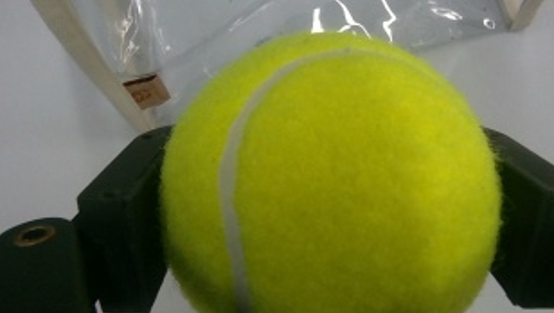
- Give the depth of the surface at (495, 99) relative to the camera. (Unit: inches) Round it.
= 9
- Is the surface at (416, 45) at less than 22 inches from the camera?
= yes
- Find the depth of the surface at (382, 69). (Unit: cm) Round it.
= 7
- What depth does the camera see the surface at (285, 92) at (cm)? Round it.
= 7
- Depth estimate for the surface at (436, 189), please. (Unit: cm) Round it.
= 6
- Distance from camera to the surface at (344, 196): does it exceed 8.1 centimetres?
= no
